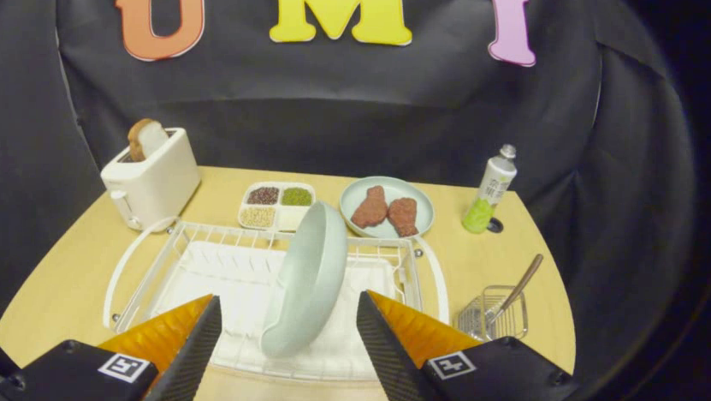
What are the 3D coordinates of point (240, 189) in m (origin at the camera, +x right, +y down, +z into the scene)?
(-0.282, -0.030, 0.642)

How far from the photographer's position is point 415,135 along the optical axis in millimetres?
753

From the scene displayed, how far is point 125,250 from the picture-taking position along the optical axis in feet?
1.359

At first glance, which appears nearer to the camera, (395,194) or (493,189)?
(493,189)

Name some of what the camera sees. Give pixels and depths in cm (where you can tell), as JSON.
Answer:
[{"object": "small wire basket", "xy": [492, 314]}, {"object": "spoon", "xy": [518, 289]}, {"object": "green bottle", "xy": [489, 191], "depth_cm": 51.5}, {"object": "white toaster", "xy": [151, 180], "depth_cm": 40.1}, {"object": "pale green plate", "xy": [306, 280]}, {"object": "white wire dish rack", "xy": [151, 281]}]

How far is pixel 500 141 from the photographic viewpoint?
2.515ft

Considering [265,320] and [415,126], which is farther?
[415,126]

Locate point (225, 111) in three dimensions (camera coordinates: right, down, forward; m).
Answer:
(-0.348, -0.284, 0.662)

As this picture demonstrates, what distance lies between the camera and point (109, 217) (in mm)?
483

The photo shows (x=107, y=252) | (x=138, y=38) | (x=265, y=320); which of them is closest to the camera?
(x=265, y=320)

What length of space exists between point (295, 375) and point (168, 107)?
2.684ft

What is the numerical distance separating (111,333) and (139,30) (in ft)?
2.804

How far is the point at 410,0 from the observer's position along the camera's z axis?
50.0cm

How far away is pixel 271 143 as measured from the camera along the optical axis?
2.438 ft

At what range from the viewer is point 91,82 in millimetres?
487

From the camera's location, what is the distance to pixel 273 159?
0.780 m

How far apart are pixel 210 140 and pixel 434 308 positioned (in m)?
0.756

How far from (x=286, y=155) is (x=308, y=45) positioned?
0.366 metres
